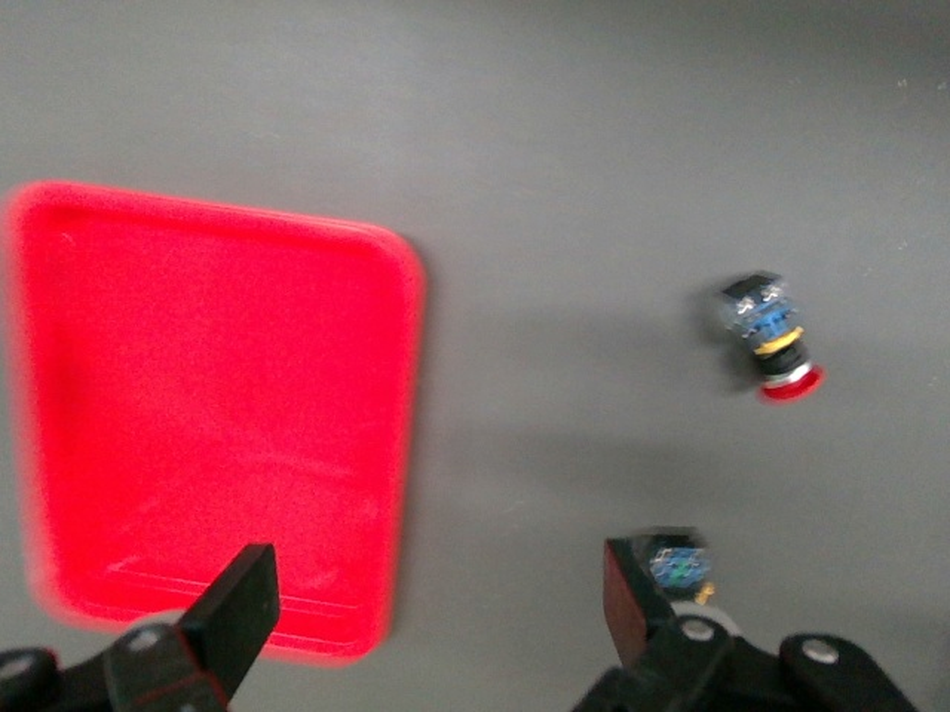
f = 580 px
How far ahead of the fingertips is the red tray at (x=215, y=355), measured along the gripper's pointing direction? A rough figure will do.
Approx. 25 centimeters.
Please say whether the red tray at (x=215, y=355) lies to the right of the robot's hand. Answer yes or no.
No
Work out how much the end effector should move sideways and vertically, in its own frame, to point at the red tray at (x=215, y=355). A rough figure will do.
Left: 18 centimeters; up: 5 centimeters.
